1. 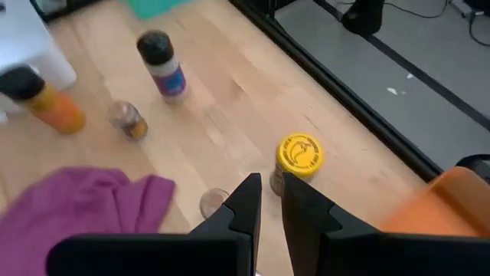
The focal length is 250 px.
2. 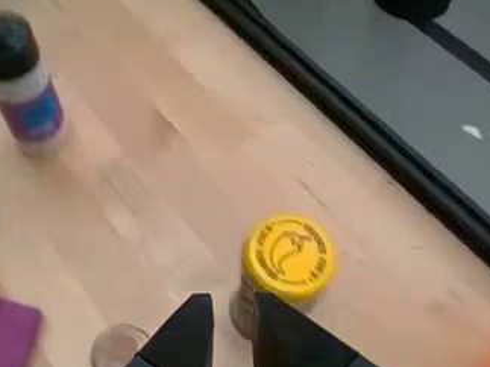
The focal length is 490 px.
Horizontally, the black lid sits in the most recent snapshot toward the left.
